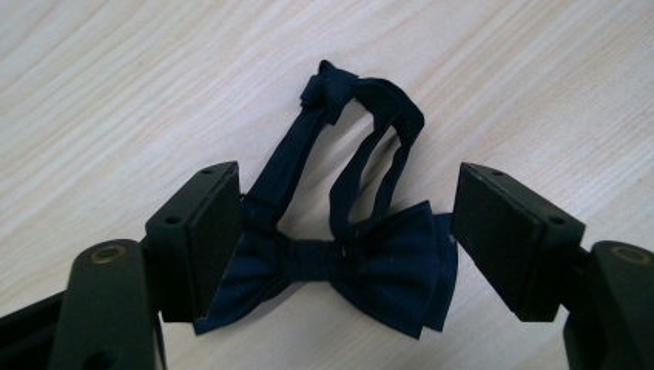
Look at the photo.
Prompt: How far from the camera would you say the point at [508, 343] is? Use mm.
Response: 139 mm

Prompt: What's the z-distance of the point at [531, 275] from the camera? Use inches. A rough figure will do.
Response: 3 in

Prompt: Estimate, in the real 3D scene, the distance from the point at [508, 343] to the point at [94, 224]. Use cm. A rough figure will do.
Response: 19 cm

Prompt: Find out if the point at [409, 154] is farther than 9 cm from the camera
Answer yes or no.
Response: yes

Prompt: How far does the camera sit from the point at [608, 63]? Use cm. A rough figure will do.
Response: 14 cm

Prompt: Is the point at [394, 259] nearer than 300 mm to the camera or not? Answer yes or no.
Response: yes

